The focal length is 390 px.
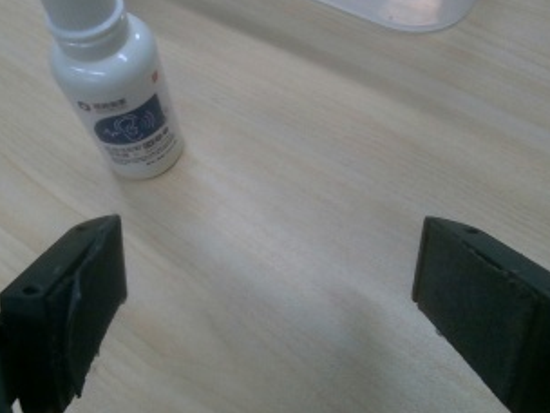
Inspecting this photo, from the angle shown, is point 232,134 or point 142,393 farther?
point 232,134

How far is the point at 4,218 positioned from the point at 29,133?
1.49 inches

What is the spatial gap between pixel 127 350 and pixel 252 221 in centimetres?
5.9

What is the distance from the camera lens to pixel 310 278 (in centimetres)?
13.2

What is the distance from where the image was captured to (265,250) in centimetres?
13.5

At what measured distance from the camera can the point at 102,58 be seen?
0.325 feet

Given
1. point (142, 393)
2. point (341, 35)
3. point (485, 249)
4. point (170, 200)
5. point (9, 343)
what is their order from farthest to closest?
point (341, 35) > point (170, 200) > point (142, 393) > point (485, 249) > point (9, 343)

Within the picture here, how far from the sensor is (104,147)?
127 millimetres

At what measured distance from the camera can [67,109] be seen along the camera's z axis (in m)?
0.16

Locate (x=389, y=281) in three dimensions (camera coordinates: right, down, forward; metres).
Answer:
(0.037, 0.025, 0.133)

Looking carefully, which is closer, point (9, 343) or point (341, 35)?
point (9, 343)

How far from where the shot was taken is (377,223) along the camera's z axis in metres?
0.14

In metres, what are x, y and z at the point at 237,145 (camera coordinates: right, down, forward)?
(-0.015, -0.024, 0.153)

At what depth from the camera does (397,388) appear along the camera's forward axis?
0.393 ft

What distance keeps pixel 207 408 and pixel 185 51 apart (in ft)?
0.47

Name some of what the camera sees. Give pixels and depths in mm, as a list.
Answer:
- small white bottle (114, 89): 104 mm

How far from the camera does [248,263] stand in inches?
5.24

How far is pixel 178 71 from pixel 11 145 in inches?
2.96
